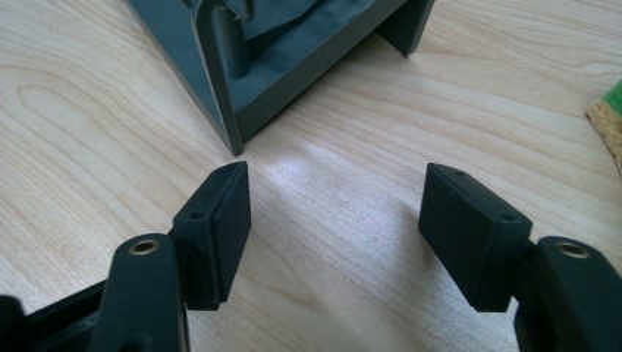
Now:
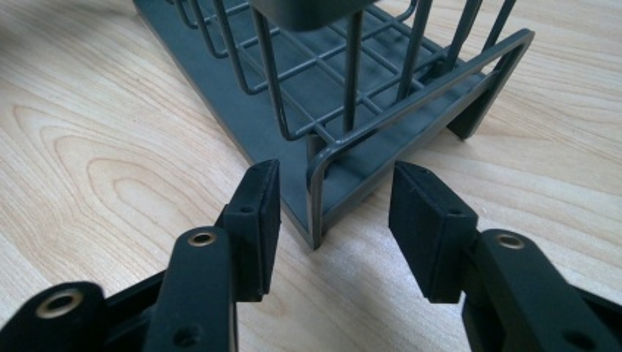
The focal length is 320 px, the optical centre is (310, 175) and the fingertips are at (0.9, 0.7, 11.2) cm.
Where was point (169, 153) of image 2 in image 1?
[87, 62]
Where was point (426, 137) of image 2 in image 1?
[354, 28]
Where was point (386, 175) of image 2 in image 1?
[311, 75]
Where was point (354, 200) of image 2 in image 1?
[272, 97]
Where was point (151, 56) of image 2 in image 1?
out of view
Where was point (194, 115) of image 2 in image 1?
[120, 26]
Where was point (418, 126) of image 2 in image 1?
[346, 18]
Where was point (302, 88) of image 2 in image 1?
out of view
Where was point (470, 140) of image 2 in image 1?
[413, 56]
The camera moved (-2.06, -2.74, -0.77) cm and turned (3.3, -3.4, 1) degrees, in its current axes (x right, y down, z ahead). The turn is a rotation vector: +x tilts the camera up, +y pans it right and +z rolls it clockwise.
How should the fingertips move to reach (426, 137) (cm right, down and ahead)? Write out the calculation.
Same point in image 1: (354, 28)
Lens distortion: small
With the camera's turn undone = (354, 28) rotated by (-3.3, 3.4, -1) degrees = (370, 48)
Disparity in y = 48 - 137 = -89 px
Pixels from centre = 48 - 175 = -127 px
Depth = (focal length * move down - pixels from centre * move ahead) / disparity = (320 * (-2.74) - (-127) * (-0.77)) / (-89) = (-876.8 - 97.79) / (-89) = -974.59 / (-89) = 11.0 cm
Right of the camera = (x - centre x) * depth / focal length = (426 - 310) * 11.0 / 320 = 4.0 cm
Down from the camera = (y - centre y) * depth / focal length = (137 - 175) * 11.0 / 320 = -1.3 cm
From the fingertips = (right, down, depth) - fingertips = (4.0, -1.3, 11.0) - (0.9, 0.7, 11.2) = (3.1, -2.0, -0.2) cm
Between the fingers? no
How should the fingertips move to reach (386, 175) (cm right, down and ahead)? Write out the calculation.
Same point in image 1: (311, 75)
Lens distortion: small
With the camera's turn undone = (311, 75) rotated by (-3.3, 3.4, -1) degrees = (328, 95)
Disparity in y = 95 - 175 = -80 px
Pixels from centre = 95 - 175 = -80 px
Depth = (focal length * move down - pixels from centre * move ahead) / disparity = (320 * (-2.74) - (-80) * (-0.77)) / (-80) = (-876.8 - 61.6) / (-80) = -938.4 / (-80) = 11.7 cm
Right of the camera = (x - centre x) * depth / focal length = (386 - 310) * 11.7 / 320 = 2.8 cm
Down from the camera = (y - centre y) * depth / focal length = (175 - 175) * 11.7 / 320 = 0.0 cm
From the fingertips = (right, down, depth) - fingertips = (2.8, 0.0, 11.7) - (0.9, 0.7, 11.2) = (1.9, -0.7, 0.5) cm
Between the fingers? maybe
